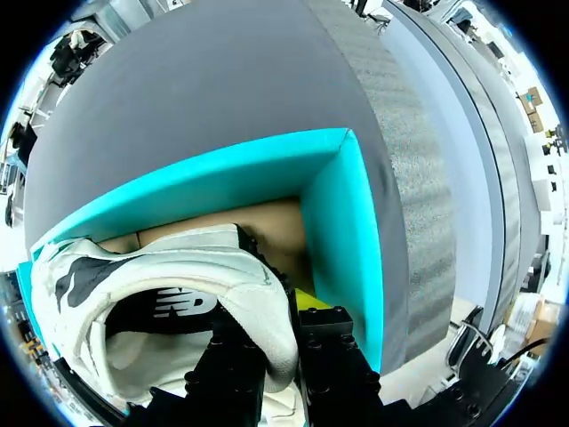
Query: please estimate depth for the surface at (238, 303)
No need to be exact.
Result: Somewhere near 3 inches.
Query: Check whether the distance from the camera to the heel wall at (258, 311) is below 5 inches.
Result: yes
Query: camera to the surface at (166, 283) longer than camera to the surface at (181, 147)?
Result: no
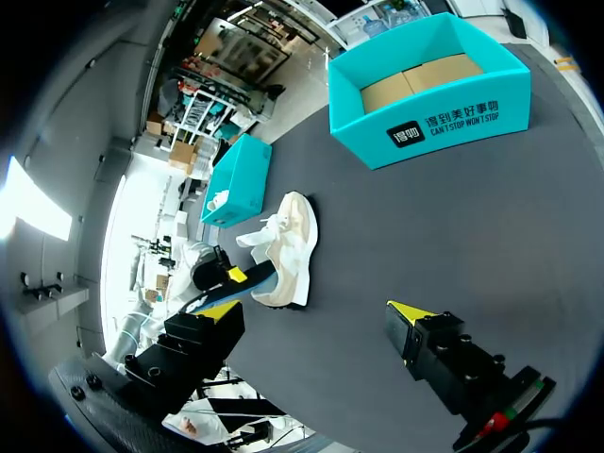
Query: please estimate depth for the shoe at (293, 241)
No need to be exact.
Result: Somewhere near 17 inches.
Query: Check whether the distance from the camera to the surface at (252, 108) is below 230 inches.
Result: yes
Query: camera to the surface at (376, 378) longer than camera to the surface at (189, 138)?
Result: no
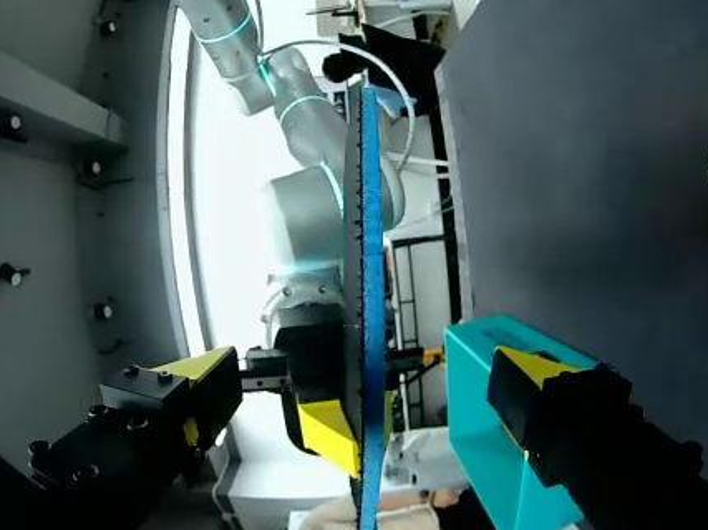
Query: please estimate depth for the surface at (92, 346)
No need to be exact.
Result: Somewhere near 94 inches.
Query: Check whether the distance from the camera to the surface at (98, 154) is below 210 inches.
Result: yes
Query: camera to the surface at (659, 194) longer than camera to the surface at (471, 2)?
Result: no
